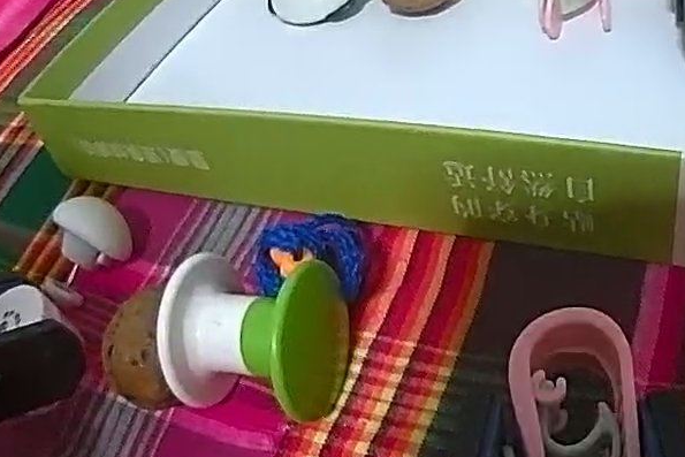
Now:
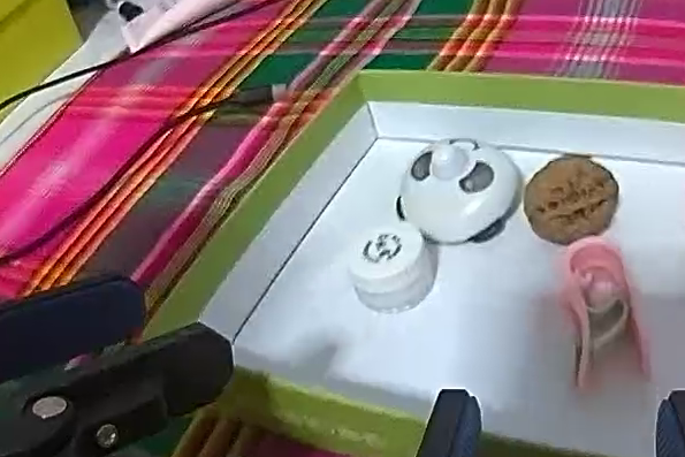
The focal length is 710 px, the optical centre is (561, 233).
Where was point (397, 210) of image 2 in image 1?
[268, 5]
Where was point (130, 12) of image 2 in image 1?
out of view
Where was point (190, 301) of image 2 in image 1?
[66, 74]
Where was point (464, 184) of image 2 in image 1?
out of view
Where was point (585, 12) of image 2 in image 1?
out of view
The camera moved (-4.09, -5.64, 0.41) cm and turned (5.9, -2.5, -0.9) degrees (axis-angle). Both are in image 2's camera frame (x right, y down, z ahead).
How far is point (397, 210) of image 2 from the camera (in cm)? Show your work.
In image 1: (268, 5)
Lens distortion: too large to triangulate
Estimated depth ≈ 26.1 cm
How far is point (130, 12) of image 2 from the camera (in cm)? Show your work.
In image 1: out of view, so can't triangulate
Estimated depth ≈ 46.4 cm
